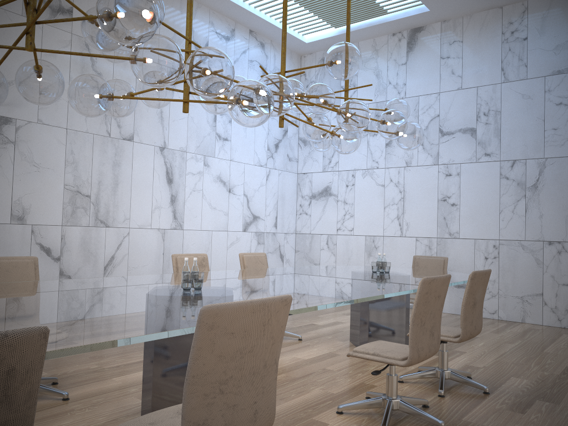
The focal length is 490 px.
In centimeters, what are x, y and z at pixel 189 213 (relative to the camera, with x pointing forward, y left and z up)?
(796, 153, 0)

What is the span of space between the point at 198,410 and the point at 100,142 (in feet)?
18.8

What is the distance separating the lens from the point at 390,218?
29.3ft

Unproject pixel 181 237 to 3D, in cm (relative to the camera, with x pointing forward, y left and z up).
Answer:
(783, 163, -38)

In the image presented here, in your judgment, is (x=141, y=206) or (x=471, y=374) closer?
(x=471, y=374)

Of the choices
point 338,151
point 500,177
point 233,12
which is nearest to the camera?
point 338,151

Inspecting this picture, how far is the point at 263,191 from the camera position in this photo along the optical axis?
370 inches

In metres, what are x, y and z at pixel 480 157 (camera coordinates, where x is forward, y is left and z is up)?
(7.99, -3.20, 0.90)

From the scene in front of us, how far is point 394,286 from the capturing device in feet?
13.2

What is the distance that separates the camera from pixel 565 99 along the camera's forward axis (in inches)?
287

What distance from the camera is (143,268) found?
286 inches

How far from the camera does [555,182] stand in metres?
7.31

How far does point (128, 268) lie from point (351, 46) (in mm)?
4805

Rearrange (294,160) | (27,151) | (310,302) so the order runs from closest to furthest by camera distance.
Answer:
(310,302) < (27,151) < (294,160)

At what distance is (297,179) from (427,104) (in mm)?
3041

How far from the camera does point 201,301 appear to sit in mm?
2820

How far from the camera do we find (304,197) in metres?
10.1

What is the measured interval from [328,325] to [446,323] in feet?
6.12

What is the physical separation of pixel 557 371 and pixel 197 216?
546 cm

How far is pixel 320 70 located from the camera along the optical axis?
32.9 feet

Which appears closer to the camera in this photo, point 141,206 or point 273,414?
point 273,414

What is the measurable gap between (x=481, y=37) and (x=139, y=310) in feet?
25.2

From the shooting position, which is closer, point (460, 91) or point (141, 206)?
point (141, 206)
